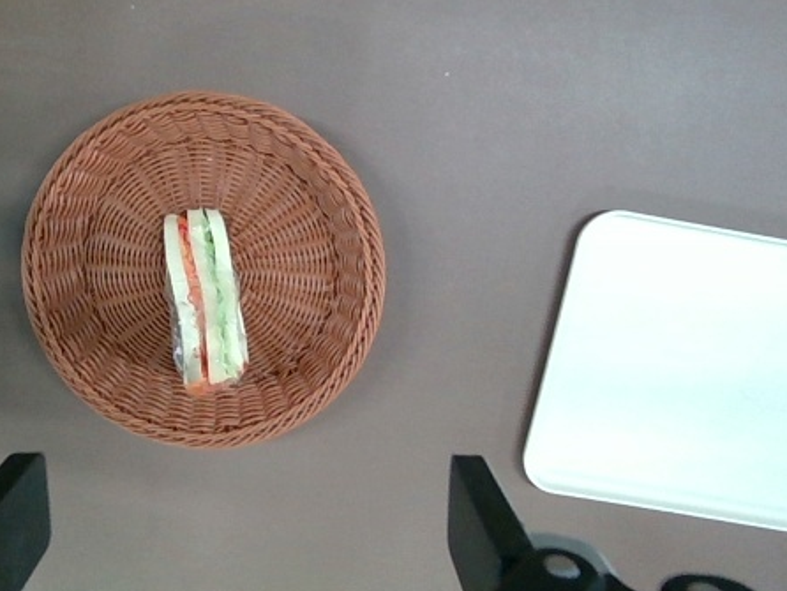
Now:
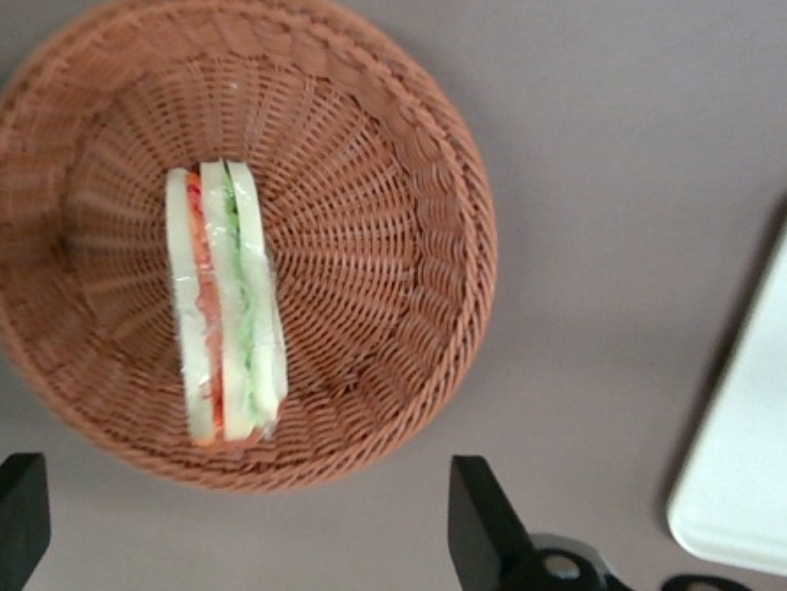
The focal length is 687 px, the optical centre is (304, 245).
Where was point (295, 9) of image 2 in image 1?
[250, 110]
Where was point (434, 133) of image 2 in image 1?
[341, 186]
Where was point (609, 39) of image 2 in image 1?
[452, 128]
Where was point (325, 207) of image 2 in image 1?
[272, 240]
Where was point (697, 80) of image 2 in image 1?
[510, 153]
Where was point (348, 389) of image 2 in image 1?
[290, 372]
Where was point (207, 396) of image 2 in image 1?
[197, 355]
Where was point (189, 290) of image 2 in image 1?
[182, 290]
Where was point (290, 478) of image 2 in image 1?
[250, 435]
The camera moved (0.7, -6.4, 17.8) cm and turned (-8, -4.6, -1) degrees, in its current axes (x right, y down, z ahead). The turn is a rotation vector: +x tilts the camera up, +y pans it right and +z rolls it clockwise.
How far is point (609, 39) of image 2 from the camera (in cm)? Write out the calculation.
Same point in image 1: (452, 128)
Lens distortion: small
With the camera's turn undone = (452, 128) rotated by (8, 4.6, 1) degrees = (520, 26)
Parallax in x = 520 - 609 = -89 px
Pixels from centre = 520 - 304 = 216 px
Depth = (focal length * move right - pixels from centre * move ahead) / parallax = (687 * 0.7 - 216 * 17.8) / (-89) = (480.9 - 3844.8) / (-89) = -3363.9 / (-89) = 37.8 cm
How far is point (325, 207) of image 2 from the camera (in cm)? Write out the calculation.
Same point in image 1: (272, 240)
Lens distortion: small
With the camera's turn undone = (272, 240) rotated by (8, 4.6, 1) degrees = (328, 143)
Parallax in y = 143 - 207 = -64 px
Pixels from centre = 143 - 245 = -102 px
Depth = (focal length * move down - pixels from centre * move ahead) / parallax = (687 * (-6.4) - (-102) * 17.8) / (-64) = (-4396.8 - (-1815.6)) / (-64) = -2581.2 / (-64) = 40.3 cm
